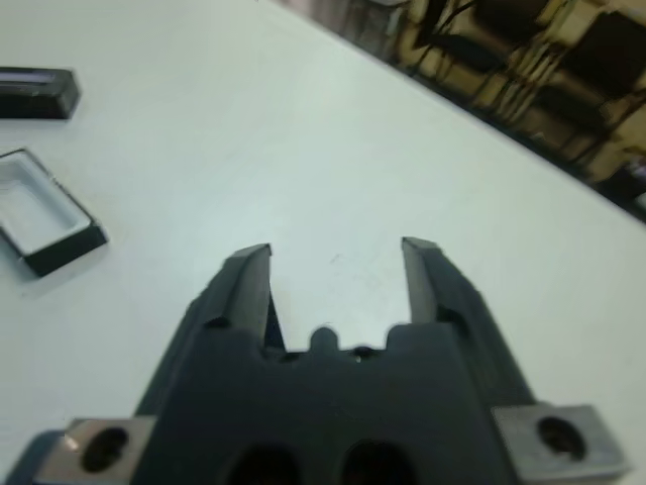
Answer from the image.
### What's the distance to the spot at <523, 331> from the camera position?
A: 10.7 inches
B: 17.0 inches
A

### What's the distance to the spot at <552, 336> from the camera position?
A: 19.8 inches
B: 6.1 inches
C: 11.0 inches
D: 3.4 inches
C

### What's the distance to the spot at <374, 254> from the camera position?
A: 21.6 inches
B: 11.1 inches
B

